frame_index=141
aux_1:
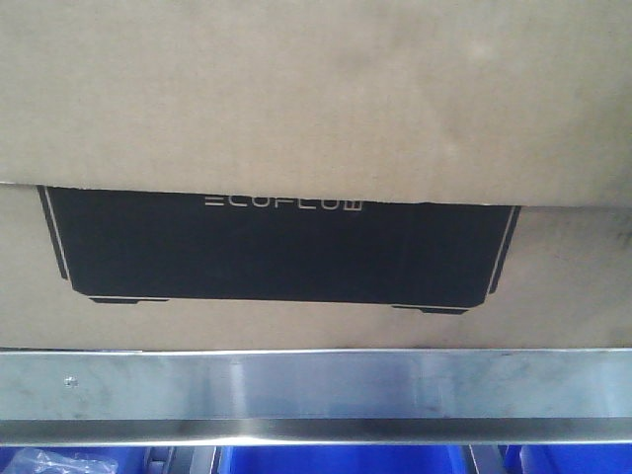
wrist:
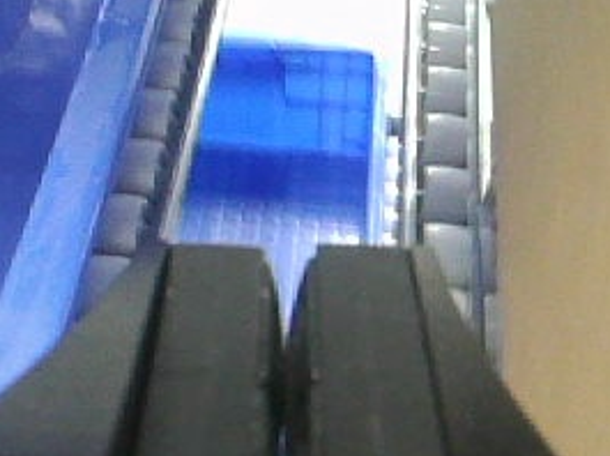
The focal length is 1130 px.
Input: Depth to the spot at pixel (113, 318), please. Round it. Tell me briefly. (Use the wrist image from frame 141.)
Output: It's 0.11 m away.
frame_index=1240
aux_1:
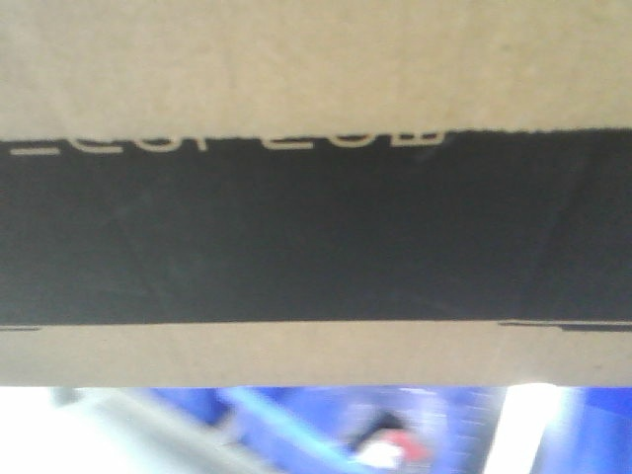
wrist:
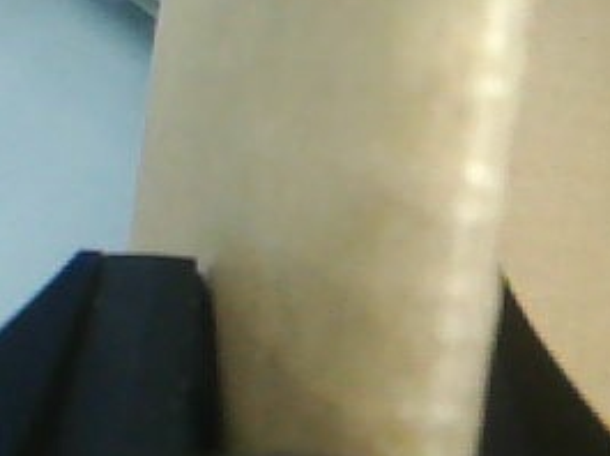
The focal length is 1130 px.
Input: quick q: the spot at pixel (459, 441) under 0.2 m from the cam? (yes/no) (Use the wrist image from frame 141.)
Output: Yes
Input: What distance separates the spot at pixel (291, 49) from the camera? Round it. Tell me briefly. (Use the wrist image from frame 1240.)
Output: 0.10 m from the camera.
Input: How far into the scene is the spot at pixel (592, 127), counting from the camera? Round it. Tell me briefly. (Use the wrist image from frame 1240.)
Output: I'd estimate 0.33 m.
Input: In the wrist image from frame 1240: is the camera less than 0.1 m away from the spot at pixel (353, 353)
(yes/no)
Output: Yes
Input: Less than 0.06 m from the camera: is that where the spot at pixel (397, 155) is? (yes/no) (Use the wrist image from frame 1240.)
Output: No
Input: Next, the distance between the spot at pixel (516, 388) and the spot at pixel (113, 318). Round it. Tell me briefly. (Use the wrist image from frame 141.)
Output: It comes to 0.29 m.
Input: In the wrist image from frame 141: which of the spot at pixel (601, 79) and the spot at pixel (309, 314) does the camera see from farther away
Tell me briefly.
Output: I think the spot at pixel (601, 79).
